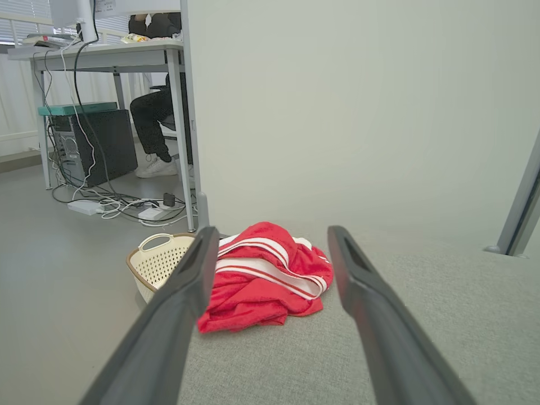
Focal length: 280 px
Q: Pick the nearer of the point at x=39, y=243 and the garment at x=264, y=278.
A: garment at x=264, y=278
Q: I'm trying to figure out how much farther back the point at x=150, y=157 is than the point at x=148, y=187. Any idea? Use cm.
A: 34.6
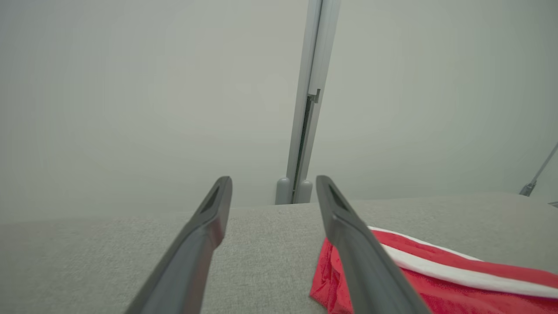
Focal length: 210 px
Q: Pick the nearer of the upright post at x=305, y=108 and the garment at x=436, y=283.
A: garment
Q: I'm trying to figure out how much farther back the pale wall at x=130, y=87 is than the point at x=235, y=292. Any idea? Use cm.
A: 26.6
